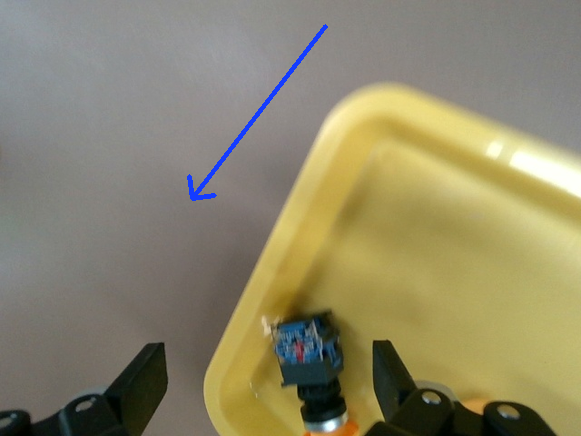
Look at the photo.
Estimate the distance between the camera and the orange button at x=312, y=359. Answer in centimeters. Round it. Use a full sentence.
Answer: As far as I can tell, the orange button at x=312, y=359 is 22 centimetres from the camera.
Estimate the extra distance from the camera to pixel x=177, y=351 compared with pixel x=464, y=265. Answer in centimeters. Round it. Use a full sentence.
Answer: In this image, pixel x=177, y=351 is behind pixel x=464, y=265 by roughly 12 centimetres.
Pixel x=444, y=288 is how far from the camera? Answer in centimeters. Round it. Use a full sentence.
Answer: As far as I can tell, pixel x=444, y=288 is 20 centimetres from the camera.
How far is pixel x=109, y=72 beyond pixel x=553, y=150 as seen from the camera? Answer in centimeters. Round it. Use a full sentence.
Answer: From the camera, pixel x=109, y=72 is more distant than pixel x=553, y=150 by 17 centimetres.
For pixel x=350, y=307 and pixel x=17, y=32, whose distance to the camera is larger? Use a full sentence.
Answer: For pixel x=350, y=307 versus pixel x=17, y=32, the deeper object is pixel x=17, y=32.
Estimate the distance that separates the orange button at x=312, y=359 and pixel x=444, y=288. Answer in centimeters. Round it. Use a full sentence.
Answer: The vector from the orange button at x=312, y=359 to pixel x=444, y=288 has a length of 9 centimetres.
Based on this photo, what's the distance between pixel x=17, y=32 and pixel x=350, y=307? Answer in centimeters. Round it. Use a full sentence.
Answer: As the crow flies, pixel x=17, y=32 to pixel x=350, y=307 is 49 centimetres.
